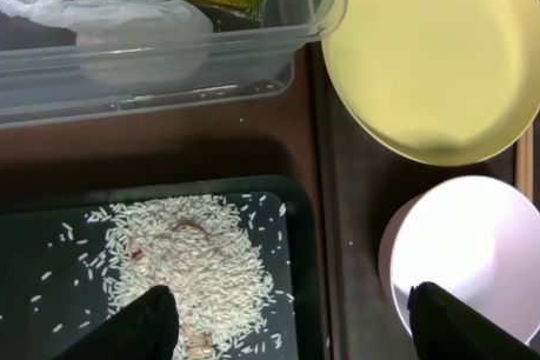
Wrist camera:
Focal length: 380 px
**How far do I need to slide sideways to line up with the white bowl at (466,240)?
[A] right by 0.134 m [B] left by 0.134 m**
[A] right by 0.134 m

**How far forward along the gripper's pointing direction does the white bowl at (466,240) sit relative to the gripper's fingertips?
[A] 0.164 m [B] 0.088 m [C] 0.047 m [D] 0.025 m**
[A] 0.164 m

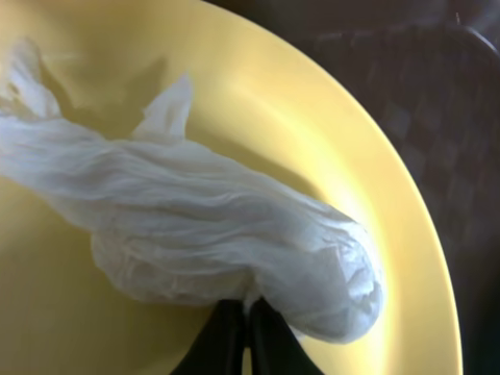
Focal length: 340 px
**How far do I need to slide sideways to line up with the plate at (17,310)?
[A] right by 0.058 m [B] left by 0.058 m**
[B] left by 0.058 m

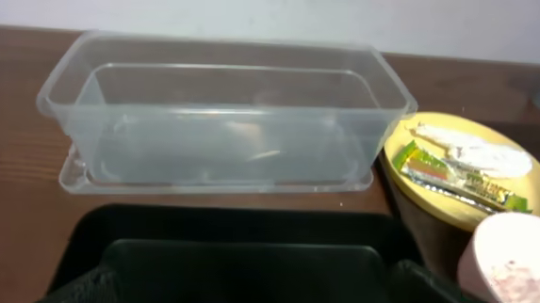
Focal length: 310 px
**How far do I need to slide sideways to line up with the plate at (531,186)?
[A] right by 0.314 m [B] left by 0.314 m**
[A] right by 0.314 m

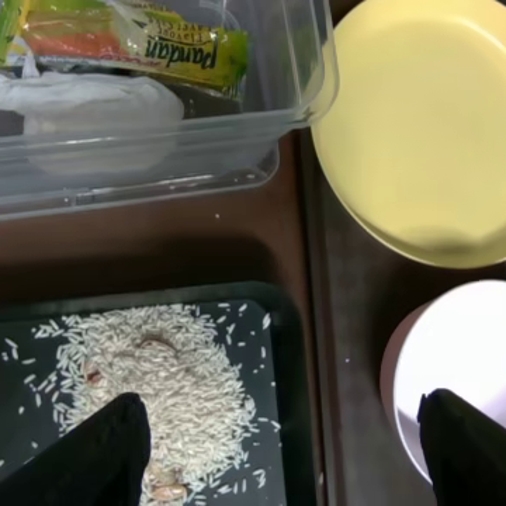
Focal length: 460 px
**How far do I need to slide sideways to line up with the white bowl at (484,345)?
[A] left by 0.130 m [B] right by 0.130 m**
[B] right by 0.130 m

